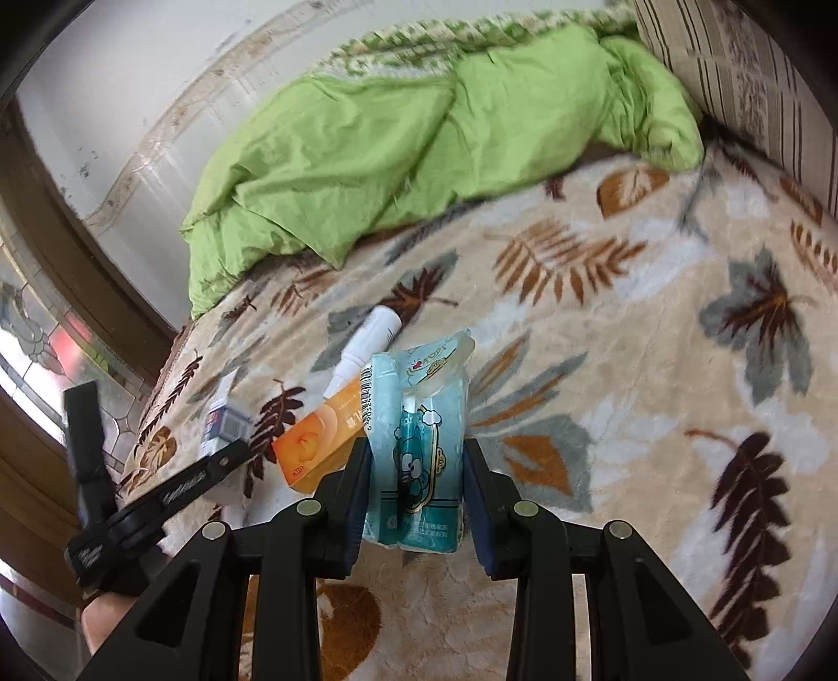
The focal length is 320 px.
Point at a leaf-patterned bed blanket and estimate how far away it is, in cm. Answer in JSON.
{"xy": [653, 370], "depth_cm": 16.3}
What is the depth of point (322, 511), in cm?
7.7
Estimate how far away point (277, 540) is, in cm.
6.4
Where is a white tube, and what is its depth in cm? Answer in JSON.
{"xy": [382, 322], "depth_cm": 28.4}
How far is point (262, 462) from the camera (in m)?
0.26
